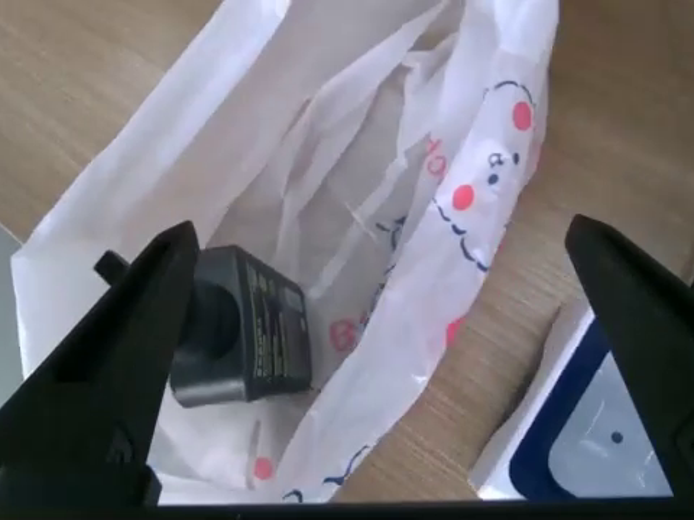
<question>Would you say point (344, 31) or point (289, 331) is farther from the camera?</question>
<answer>Point (344, 31)</answer>
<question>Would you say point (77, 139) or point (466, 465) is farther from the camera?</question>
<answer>Point (77, 139)</answer>
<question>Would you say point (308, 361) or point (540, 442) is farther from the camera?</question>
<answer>Point (308, 361)</answer>
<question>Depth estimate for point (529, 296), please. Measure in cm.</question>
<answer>Roughly 26.1 centimeters</answer>
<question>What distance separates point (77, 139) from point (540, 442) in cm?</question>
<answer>Roughly 36.6 centimeters</answer>
